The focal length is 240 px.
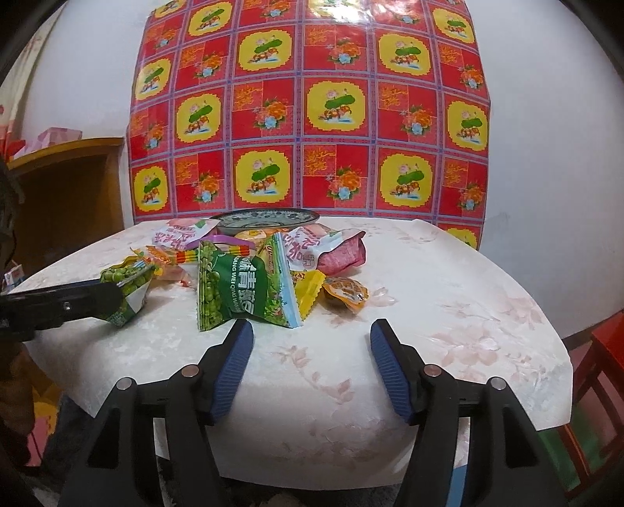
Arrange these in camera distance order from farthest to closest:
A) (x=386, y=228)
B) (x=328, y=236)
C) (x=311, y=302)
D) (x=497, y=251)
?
(x=497, y=251) > (x=386, y=228) > (x=328, y=236) > (x=311, y=302)

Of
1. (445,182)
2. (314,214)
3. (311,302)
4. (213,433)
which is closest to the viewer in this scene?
(213,433)

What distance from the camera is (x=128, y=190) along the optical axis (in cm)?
46.8

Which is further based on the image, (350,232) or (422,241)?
(422,241)

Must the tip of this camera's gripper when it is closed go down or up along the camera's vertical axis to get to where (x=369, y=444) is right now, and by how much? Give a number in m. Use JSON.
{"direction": "down", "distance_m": 0.032}

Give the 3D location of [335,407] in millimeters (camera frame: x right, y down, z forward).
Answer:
(10, 60, 85)

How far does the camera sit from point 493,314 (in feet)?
0.422

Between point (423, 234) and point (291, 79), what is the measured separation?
1.262 ft

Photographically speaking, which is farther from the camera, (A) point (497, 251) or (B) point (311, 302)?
(A) point (497, 251)

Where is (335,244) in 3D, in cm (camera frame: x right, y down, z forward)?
(1.8, -1.3, 18.2)

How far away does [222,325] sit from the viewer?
0.135m

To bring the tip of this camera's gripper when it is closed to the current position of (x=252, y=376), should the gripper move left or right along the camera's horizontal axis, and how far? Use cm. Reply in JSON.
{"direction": "left", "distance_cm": 2.9}

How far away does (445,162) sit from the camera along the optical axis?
0.416 metres

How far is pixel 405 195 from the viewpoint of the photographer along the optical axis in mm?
452

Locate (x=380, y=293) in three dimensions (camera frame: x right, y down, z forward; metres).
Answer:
(0.050, 0.023, 0.172)

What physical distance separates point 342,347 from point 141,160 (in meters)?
0.616

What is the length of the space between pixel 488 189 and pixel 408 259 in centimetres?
40.5

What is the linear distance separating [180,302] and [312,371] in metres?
0.113

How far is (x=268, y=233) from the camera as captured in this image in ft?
0.820

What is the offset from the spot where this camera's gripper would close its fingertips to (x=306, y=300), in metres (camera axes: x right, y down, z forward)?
(-0.005, -0.012, 0.019)

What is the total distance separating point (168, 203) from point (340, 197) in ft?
1.301

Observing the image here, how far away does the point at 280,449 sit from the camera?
6.7 cm

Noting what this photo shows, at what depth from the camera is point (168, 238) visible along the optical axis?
0.226m

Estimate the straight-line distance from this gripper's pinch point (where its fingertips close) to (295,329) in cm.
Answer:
1.3

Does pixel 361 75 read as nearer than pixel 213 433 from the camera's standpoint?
No

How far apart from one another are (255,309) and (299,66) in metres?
0.475

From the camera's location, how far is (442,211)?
45.9cm
